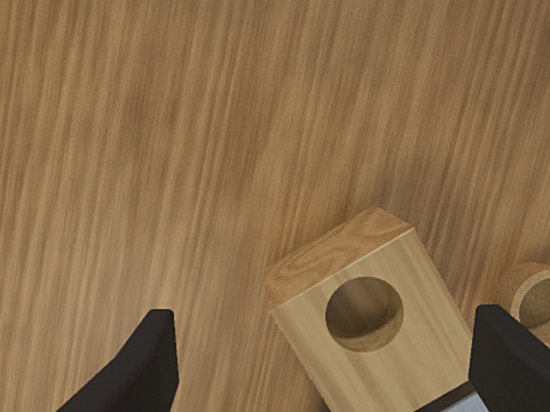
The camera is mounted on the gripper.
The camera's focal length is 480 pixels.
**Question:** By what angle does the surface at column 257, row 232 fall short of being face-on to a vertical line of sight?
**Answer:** About 0°

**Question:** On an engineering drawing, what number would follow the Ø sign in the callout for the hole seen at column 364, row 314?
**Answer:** About 3.5cm

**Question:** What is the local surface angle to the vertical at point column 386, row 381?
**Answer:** About 90°

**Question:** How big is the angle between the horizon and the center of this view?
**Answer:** About 81°

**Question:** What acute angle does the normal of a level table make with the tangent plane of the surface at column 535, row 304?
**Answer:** About 90°

